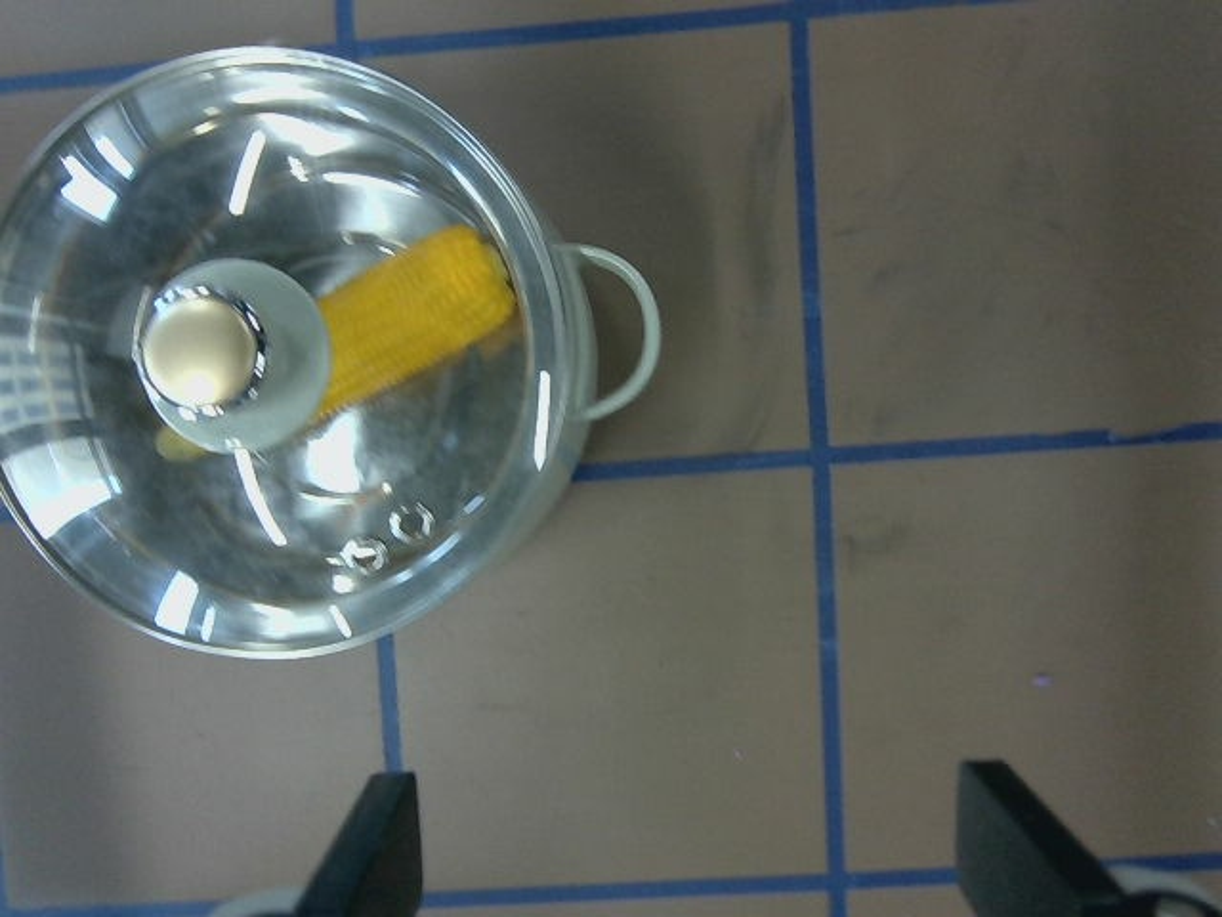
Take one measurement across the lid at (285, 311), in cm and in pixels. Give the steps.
Physical size ≈ 24.2 cm
Edge pixels: (285, 50), (285, 654)
Size in the image = 654 - 50 = 604 px
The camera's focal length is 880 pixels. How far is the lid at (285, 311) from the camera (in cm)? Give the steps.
Distance from the camera = focal length × physical size / size in the image = 880 × 24.2 / 604 = 35.3 cm
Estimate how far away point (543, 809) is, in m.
0.480
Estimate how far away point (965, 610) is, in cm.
46.5
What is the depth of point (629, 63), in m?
0.466
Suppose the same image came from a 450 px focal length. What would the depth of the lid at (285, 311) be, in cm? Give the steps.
Distance from the camera = focal length × physical size / size in the image = 450 × 24.2 / 604 = 18.0 cm
